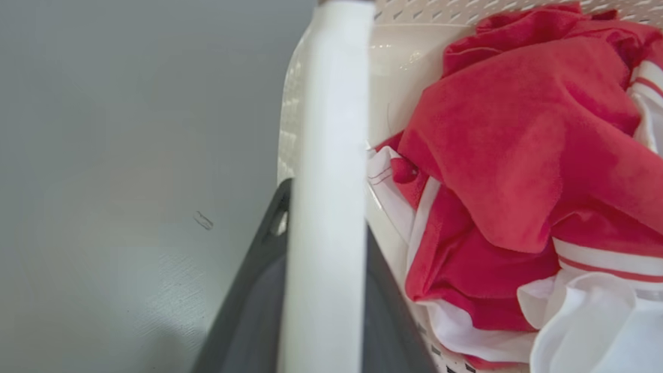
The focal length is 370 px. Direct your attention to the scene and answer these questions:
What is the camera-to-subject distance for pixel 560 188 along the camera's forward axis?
181 mm

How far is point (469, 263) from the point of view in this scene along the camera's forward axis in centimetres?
19.8

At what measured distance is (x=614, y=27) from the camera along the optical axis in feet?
0.607

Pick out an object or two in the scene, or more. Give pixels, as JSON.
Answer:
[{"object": "white plastic side handle", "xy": [329, 106]}]

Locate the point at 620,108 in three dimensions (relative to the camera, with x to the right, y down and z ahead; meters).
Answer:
(0.132, -0.036, 0.174)

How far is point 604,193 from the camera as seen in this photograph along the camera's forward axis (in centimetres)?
17.7

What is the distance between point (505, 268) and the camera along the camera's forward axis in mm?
195

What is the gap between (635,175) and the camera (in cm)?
16.4

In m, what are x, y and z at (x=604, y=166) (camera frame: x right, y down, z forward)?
(0.119, -0.009, 0.167)

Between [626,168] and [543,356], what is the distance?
8.8cm

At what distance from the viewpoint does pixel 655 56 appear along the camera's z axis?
182 mm

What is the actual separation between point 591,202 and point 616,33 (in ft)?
0.281

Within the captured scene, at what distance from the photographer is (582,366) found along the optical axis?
156 mm

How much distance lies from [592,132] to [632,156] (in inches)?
0.78
